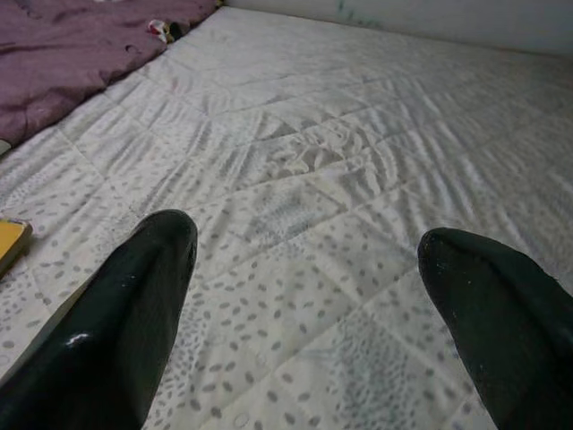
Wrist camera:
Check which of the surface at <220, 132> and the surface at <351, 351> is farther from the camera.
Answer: surface at <220, 132>
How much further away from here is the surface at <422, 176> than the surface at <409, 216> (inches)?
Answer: 3.0
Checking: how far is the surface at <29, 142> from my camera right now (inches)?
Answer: 17.5
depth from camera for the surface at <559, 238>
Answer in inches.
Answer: 16.7
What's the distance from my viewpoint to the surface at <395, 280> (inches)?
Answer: 13.3
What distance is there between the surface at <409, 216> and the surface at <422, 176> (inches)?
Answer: 4.1
